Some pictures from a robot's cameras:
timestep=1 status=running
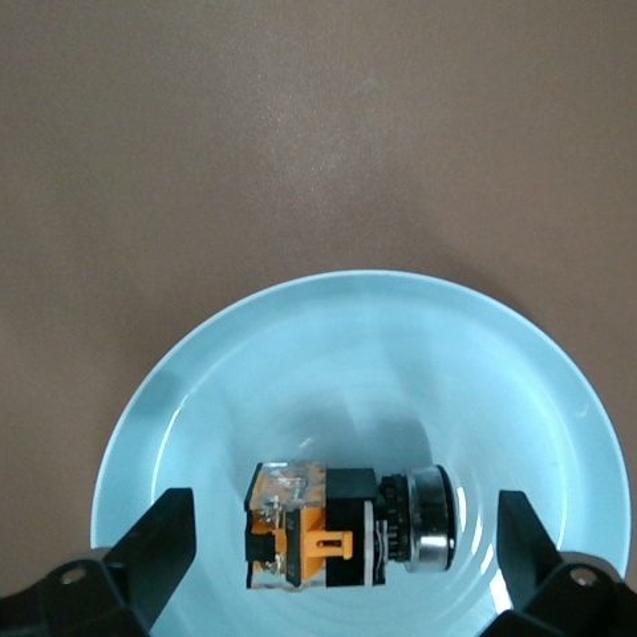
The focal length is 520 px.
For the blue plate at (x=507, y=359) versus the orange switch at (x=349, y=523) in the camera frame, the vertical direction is up.
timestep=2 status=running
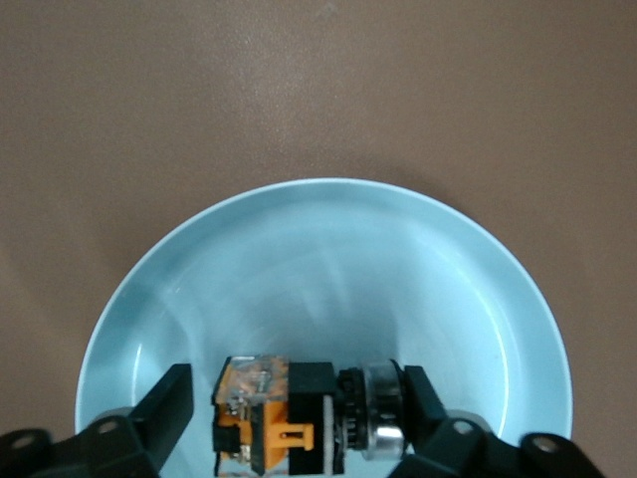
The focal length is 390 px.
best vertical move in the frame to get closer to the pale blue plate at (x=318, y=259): up
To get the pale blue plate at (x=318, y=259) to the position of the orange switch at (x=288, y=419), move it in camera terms 0.01 metres left, 0.05 metres down and 0.02 metres back.
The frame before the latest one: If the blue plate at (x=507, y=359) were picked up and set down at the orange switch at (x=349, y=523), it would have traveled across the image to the left.
